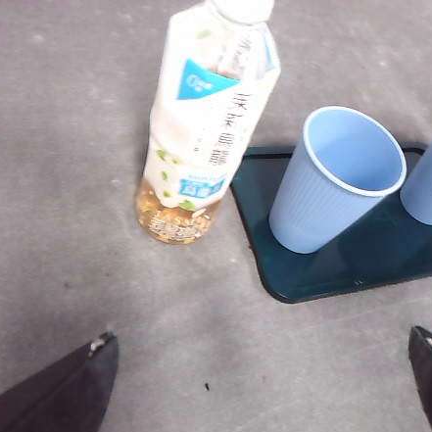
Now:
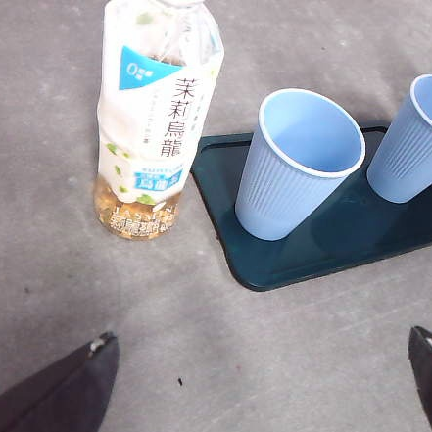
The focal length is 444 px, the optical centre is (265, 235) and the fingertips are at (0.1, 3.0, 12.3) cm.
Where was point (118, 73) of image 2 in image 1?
[178, 83]
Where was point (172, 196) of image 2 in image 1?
[212, 203]
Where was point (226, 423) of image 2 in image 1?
out of view
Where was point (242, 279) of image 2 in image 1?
[272, 290]
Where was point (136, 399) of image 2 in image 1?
[164, 400]
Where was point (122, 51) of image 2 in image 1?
[186, 63]
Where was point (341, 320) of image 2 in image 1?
[367, 338]
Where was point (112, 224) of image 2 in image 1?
[151, 227]
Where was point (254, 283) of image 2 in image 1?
[283, 294]
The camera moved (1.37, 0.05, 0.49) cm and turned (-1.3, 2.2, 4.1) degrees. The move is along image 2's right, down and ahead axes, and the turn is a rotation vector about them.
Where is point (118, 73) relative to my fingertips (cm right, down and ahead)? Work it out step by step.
Same point in image 1: (178, 83)
Lens distortion: small
Without the rotation = (178, 83) rotated by (1.3, -2.2, -4.1) degrees = (148, 78)
Parallax in x = 148 - 118 = 30 px
Pixels from centre = 148 - 265 = -117 px
Depth = (focal length × move right - pixels from centre × move ahead) / parallax = (444 × 1.37 - (-117) × 0.49) / 30 = (608.28 - (-57.33)) / 30 = 665.61 / 30 = 22.2 cm
Right of the camera = (x - centre x) × depth / focal length = (118 - 265) × 22.2 / 444 = -7.4 cm
Down from the camera = (y - centre y) × depth / focal length = (73 - 235) × 22.2 / 444 = -8.1 cm
Offset = (right, down, depth) - fingertips = (-7.4, -8.1, 22.2) - (0.1, 3.0, 12.3) = (-7.5, -11.1, 9.9) cm
Between the fingers? no
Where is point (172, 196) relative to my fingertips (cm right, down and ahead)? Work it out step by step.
Same point in image 1: (212, 203)
Lens distortion: small
Without the rotation = (212, 203) rotated by (1.3, -2.2, -4.1) degrees = (192, 197)
Parallax in x = 192 - 172 = 20 px
Pixels from centre = 192 - 265 = -73 px
Depth = (focal length × move right - pixels from centre × move ahead) / parallax = (444 × 1.37 - (-73) × 0.49) / 20 = (608.28 - (-35.77)) / 20 = 644.05 / 20 = 32.2 cm
Right of the camera = (x - centre x) × depth / focal length = (172 - 265) × 32.2 / 444 = -6.7 cm
Down from the camera = (y - centre y) × depth / focal length = (196 - 235) × 32.2 / 444 = -2.8 cm
Offset = (right, down, depth) - fingertips = (-6.7, -2.8, 32.2) - (0.1, 3.0, 12.3) = (-6.8, -5.8, 19.9) cm
Between the fingers? no
